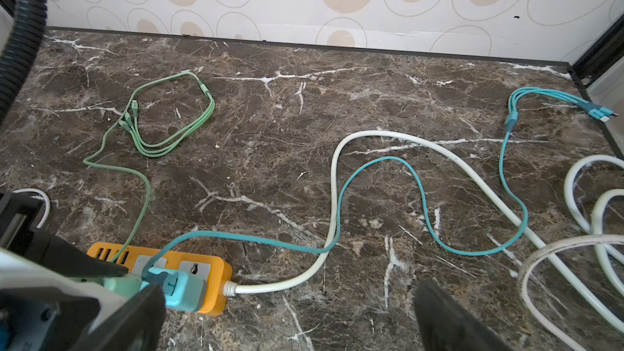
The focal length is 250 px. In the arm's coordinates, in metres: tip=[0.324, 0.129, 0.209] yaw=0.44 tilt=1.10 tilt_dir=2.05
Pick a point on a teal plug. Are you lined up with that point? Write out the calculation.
Teal plug: at (183, 287)
Spot straight below the gripper: (304, 328)
Offset right in the image ≈ -0.098 m
Offset up in the image ≈ 0.024 m
Image right, in the arm's axes = (cos(yaw), sin(yaw)) = (cos(0.44), sin(0.44)) = (0.905, 0.426)
Image up, in the arm's axes = (-sin(yaw), cos(yaw)) = (-0.426, 0.905)
Move = offset right × image right + offset up × image up = -0.098 × (0.905, 0.426) + 0.024 × (-0.426, 0.905) = (-0.099, -0.020) m
Goal = tip + move = (0.324, 0.129) + (-0.099, -0.020) = (0.225, 0.109) m
Distance to move = √((-0.099)² + (-0.020)²) = 0.101 m
Lined up (within 0.02 m)? 0.101 ≥ 0.02, so no
